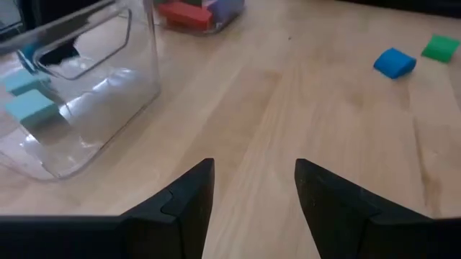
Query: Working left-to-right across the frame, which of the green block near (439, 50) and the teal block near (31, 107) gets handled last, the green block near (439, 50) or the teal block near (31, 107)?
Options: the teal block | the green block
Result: the green block
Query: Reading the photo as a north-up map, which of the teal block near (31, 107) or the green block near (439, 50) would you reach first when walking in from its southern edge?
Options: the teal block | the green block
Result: the teal block
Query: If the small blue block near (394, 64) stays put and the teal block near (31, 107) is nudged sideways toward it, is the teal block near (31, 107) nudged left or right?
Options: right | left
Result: right
